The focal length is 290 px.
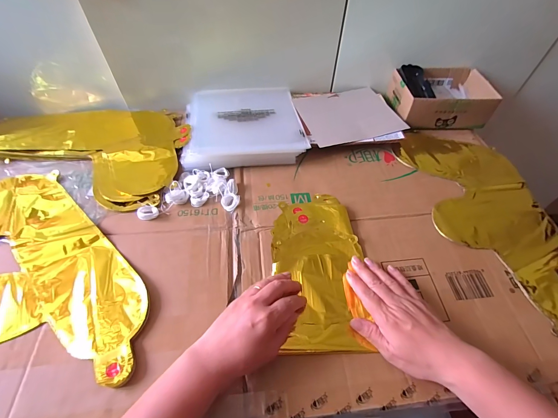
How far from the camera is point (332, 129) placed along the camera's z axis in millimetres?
578

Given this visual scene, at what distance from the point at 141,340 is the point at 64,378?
8.8 centimetres

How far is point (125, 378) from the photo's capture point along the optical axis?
319mm

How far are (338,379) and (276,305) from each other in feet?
0.383

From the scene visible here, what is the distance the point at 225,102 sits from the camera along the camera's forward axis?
0.620m

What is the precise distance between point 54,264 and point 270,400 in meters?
0.345

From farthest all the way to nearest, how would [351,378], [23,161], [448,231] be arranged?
[23,161], [448,231], [351,378]

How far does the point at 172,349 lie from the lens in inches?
13.79

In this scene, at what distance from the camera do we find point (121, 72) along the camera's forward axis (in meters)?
0.584

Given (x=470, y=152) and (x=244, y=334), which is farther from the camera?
(x=470, y=152)

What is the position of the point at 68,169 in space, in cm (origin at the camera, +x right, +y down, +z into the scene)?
(-38.5, -7.3, 52.4)

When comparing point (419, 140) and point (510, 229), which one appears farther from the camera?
point (419, 140)

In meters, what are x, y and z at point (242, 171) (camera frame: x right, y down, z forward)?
(-0.067, -0.069, 0.530)

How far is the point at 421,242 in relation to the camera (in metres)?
0.443

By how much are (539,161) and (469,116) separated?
0.838 meters

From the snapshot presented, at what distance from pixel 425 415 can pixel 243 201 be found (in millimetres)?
419

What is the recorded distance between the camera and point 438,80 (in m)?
0.660

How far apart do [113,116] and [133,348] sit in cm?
52.5

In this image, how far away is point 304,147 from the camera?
1.727 feet

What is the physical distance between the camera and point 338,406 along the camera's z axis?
321mm

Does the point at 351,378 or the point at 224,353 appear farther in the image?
the point at 351,378

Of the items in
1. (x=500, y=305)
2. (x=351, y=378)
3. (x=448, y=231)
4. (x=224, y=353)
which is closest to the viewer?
(x=224, y=353)

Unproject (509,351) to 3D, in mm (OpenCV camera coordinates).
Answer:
(287, 178, 358)
